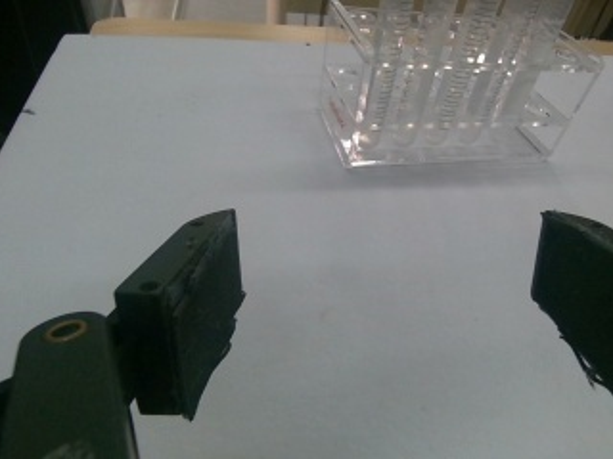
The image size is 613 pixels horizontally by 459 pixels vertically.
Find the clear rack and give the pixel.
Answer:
(456, 90)

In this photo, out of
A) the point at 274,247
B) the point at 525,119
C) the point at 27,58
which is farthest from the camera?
the point at 27,58

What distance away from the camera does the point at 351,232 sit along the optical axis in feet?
0.72

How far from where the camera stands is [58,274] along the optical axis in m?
0.19

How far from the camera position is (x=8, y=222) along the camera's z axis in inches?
8.15

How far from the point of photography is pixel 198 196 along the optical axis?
0.23m

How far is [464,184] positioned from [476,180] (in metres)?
0.01

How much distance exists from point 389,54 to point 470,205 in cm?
9.9

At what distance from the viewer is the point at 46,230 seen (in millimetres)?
205

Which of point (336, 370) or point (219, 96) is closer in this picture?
point (336, 370)

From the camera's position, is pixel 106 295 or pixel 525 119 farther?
pixel 525 119

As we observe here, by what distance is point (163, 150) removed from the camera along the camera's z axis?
257 mm

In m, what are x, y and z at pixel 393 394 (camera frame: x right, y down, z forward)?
(0.034, 0.064, 0.158)

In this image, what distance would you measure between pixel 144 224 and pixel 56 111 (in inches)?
4.91

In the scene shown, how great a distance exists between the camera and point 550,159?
0.29 m

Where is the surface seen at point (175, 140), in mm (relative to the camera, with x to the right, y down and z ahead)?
(-80, -55, 266)

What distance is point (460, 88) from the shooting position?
0.774 feet

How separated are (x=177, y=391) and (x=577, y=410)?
16.2 cm
